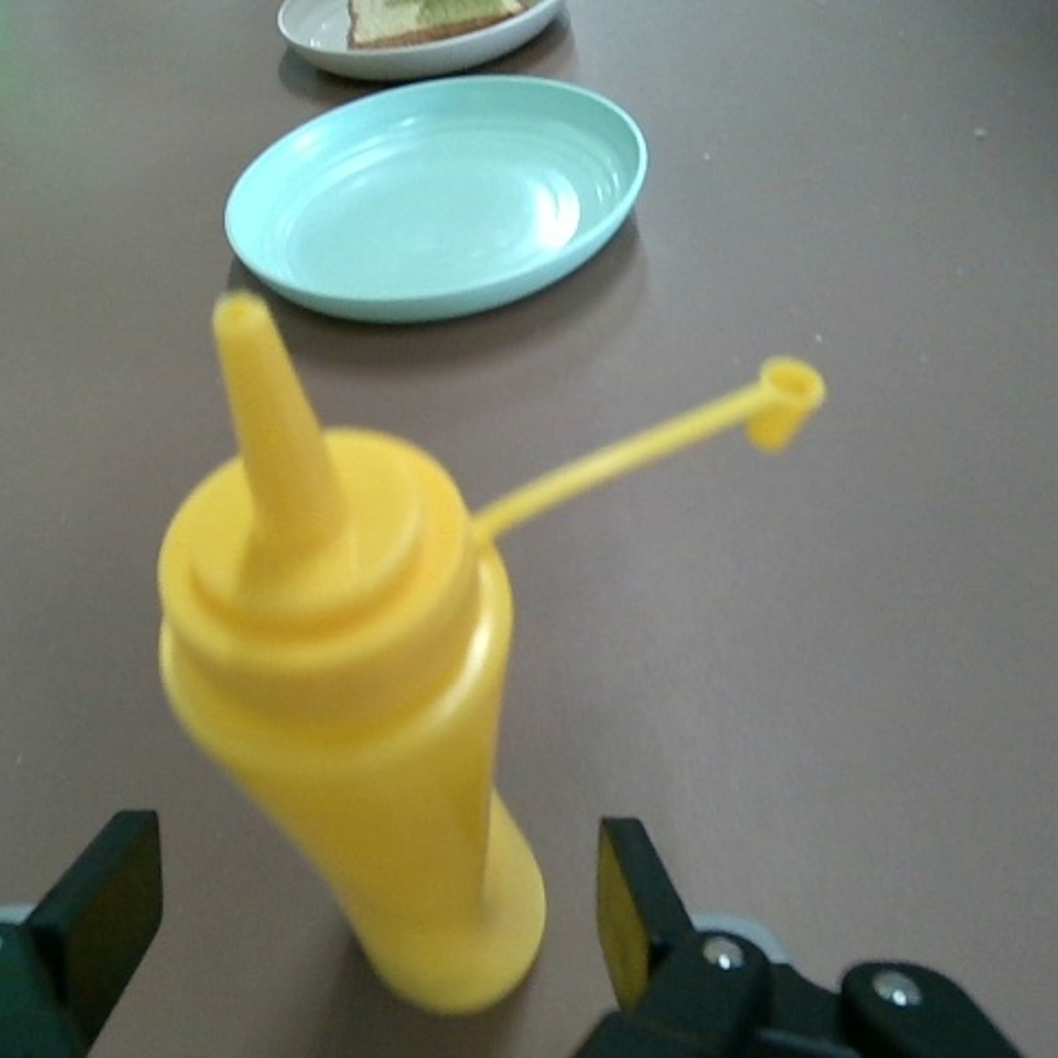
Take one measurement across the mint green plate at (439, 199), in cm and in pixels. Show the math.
Real size ≈ 19.4 cm
Edges: (230, 238), (646, 162)
Size in the image = sqrt((646 - 230)^2 + (238 - 162)^2) = 423 px
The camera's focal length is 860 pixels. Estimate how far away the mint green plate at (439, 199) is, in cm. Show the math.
Depth = focal length * real size / size in the image = 860 * 19.4 / 423 = 39.4 cm
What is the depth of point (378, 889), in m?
0.14
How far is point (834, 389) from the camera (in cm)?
30.7
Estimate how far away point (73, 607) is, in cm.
29.7
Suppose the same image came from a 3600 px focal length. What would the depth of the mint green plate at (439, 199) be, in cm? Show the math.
Depth = focal length * real size / size in the image = 3600 * 19.4 / 423 = 165.1 cm
